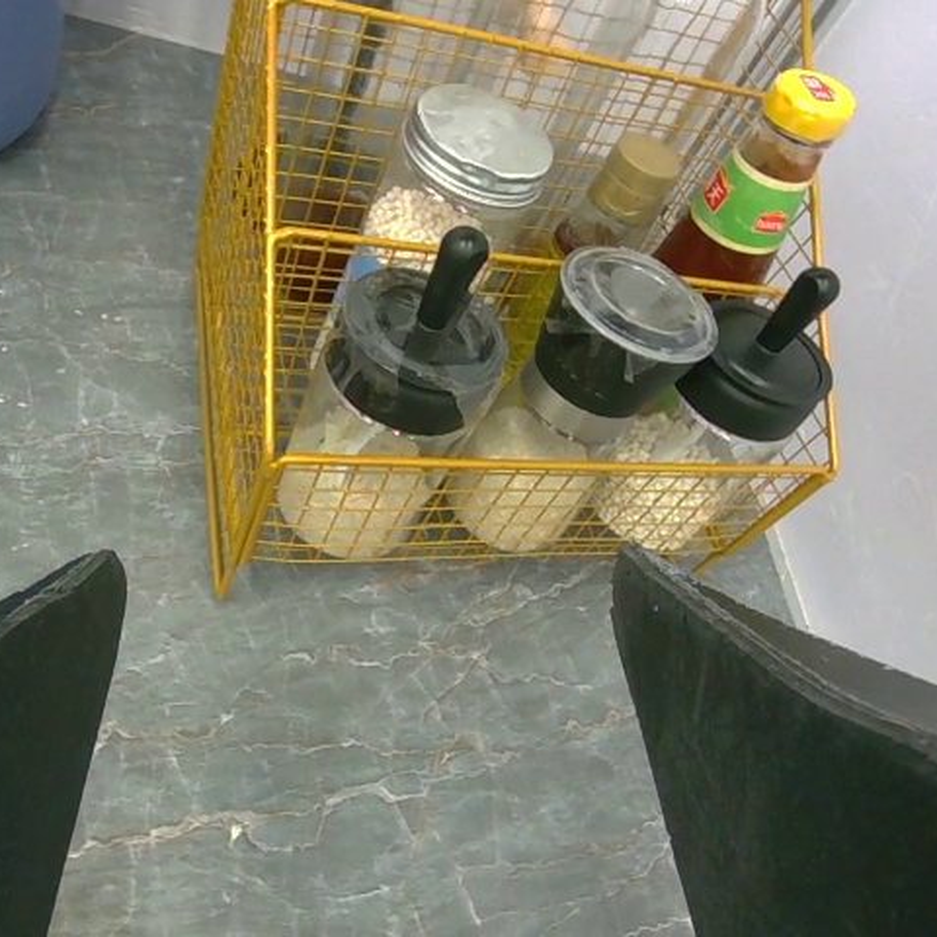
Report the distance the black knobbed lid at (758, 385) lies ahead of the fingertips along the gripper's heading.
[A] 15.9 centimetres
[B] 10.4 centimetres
[A] 15.9 centimetres
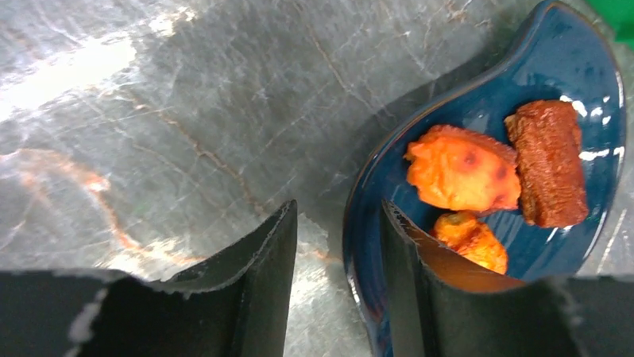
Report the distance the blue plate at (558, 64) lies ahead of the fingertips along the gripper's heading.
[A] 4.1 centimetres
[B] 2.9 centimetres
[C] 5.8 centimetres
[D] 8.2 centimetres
[C] 5.8 centimetres
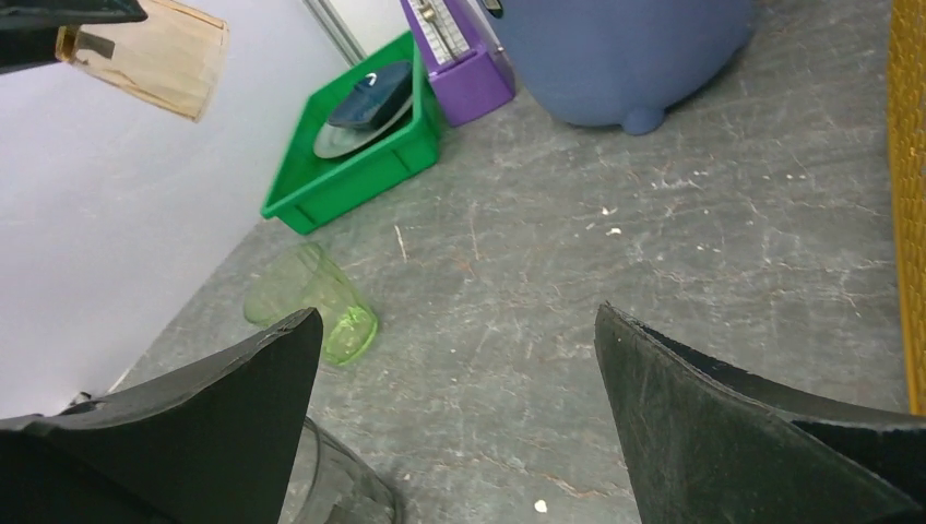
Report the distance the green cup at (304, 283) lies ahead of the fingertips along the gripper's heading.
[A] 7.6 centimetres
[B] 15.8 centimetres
[B] 15.8 centimetres
